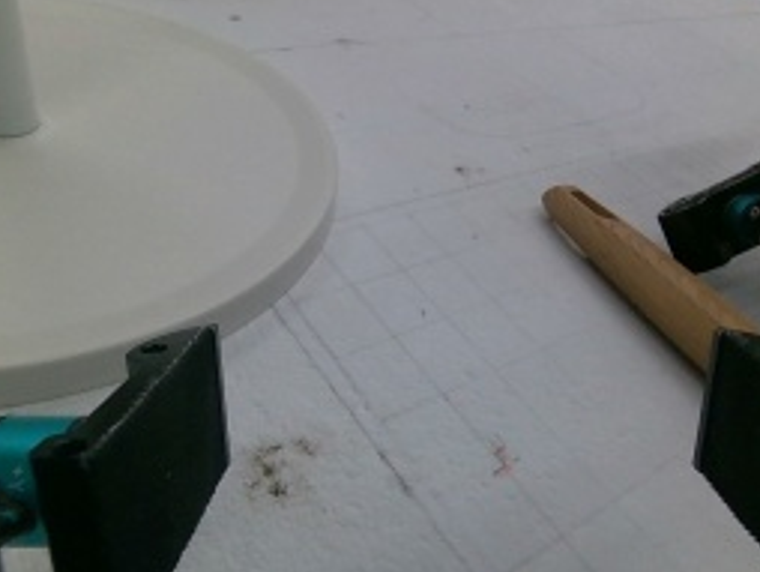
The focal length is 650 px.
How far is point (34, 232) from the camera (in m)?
0.174
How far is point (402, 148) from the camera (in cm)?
26.7
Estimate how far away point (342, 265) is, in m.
0.208
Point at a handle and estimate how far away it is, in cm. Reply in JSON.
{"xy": [641, 277], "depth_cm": 21.3}
